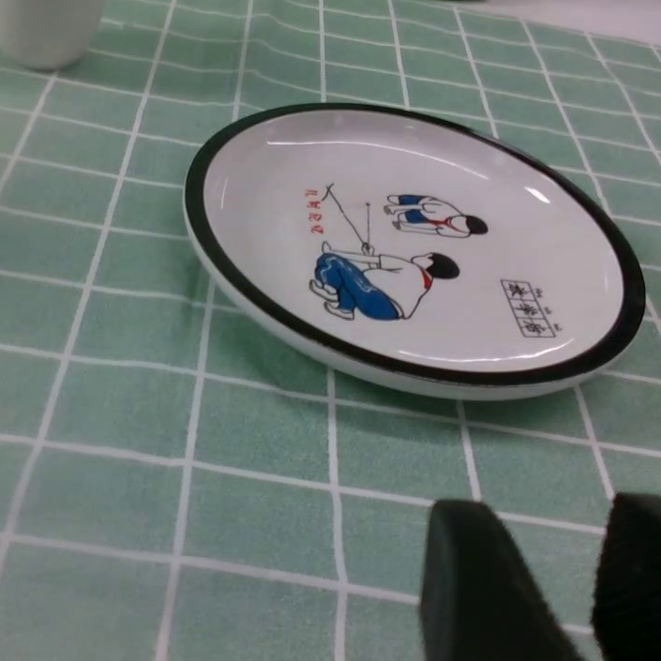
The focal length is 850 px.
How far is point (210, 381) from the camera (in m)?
0.298
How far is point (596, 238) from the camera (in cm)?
37.1
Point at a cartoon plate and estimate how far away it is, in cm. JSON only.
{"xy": [409, 249], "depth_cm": 36.8}
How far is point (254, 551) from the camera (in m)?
0.251
